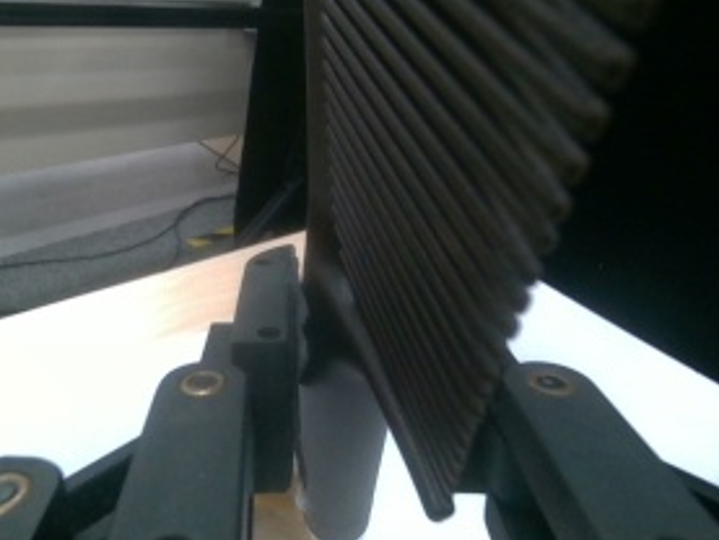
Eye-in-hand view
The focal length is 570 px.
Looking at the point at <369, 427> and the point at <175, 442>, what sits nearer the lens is the point at <175, 442>.
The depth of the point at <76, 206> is 160.8 cm.
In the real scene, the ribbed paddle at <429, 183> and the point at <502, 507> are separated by 4.4 cm, point to point.
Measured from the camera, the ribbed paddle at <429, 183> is 6.3 cm away.
